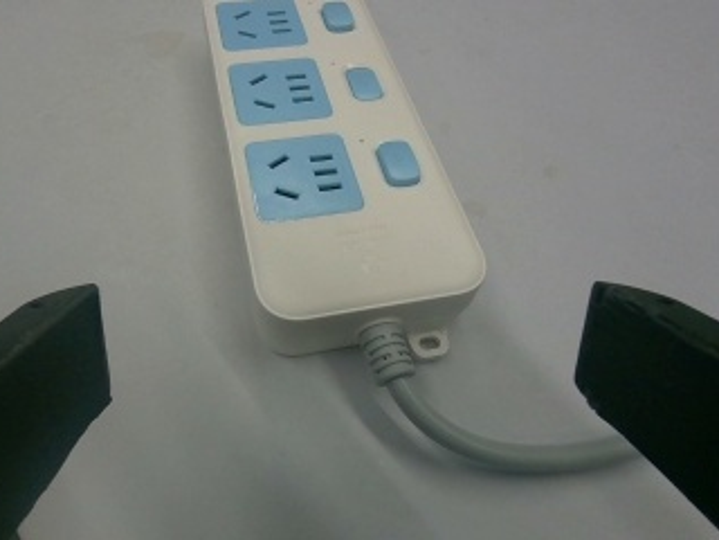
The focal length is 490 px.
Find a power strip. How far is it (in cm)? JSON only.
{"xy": [367, 255], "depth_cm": 14.4}
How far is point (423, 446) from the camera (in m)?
0.146
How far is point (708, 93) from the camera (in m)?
0.235
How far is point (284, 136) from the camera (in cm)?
16.7
